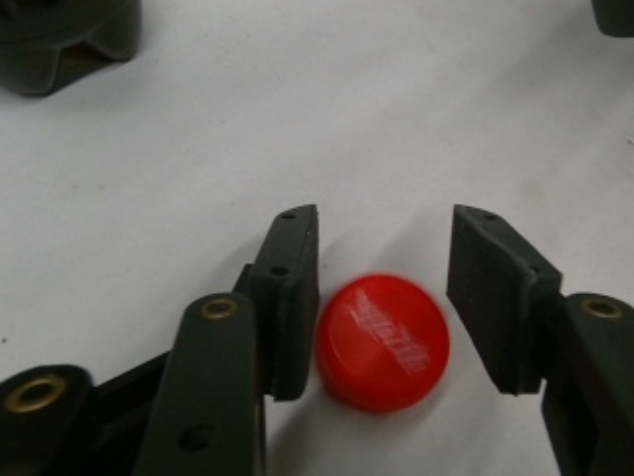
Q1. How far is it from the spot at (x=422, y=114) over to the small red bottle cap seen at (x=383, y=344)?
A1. 9 cm

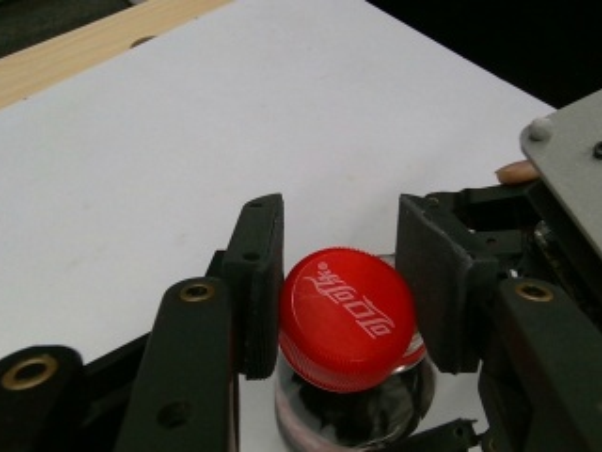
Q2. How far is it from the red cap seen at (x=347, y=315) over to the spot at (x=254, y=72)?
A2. 39 cm

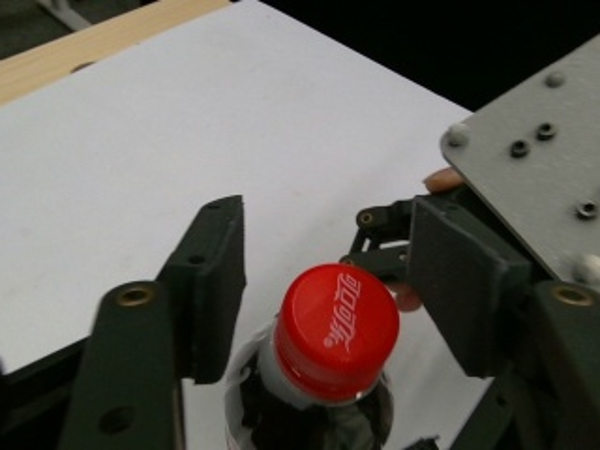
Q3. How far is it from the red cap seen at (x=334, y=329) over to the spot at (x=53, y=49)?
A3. 50 cm

